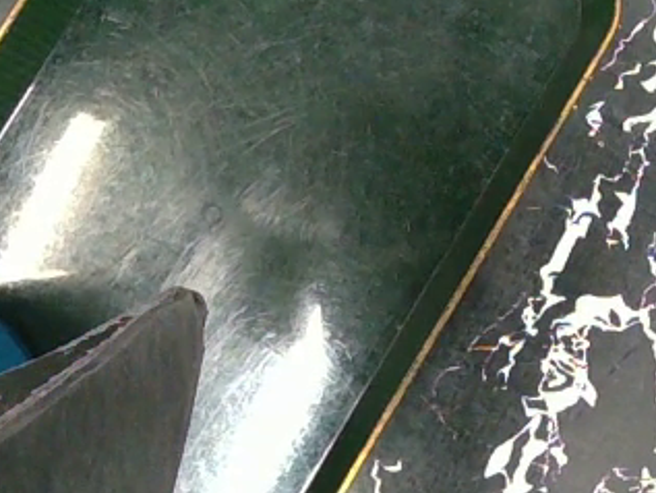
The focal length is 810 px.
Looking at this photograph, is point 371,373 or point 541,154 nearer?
point 541,154

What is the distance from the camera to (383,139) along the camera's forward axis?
0.994 ft

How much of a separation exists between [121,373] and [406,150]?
202 mm

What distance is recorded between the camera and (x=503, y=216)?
0.922ft

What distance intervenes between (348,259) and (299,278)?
0.020 meters

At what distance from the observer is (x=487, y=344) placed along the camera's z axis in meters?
0.306

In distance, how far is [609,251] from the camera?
302 millimetres

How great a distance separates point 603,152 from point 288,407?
0.503 feet

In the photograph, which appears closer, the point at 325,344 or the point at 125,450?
the point at 125,450

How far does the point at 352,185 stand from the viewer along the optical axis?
11.98 inches

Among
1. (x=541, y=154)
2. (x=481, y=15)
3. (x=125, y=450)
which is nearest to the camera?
(x=125, y=450)

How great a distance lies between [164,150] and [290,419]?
0.110m

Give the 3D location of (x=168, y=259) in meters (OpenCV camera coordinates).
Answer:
(-0.057, 0.005, 0.309)

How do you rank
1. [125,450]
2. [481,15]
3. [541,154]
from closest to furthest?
[125,450]
[541,154]
[481,15]

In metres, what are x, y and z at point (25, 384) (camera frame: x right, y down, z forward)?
(-0.036, 0.017, 0.105)

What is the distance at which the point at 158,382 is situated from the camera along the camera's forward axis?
0.432 ft

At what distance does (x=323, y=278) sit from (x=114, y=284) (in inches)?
2.98

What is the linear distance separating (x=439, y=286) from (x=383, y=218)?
0.109ft

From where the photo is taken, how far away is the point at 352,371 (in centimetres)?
30.7

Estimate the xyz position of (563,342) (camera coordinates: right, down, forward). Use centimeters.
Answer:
(9.1, 3.7, 30.4)

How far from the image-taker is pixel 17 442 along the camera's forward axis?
9.1 cm

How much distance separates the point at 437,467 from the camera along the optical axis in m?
0.309

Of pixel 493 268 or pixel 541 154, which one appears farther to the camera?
pixel 493 268
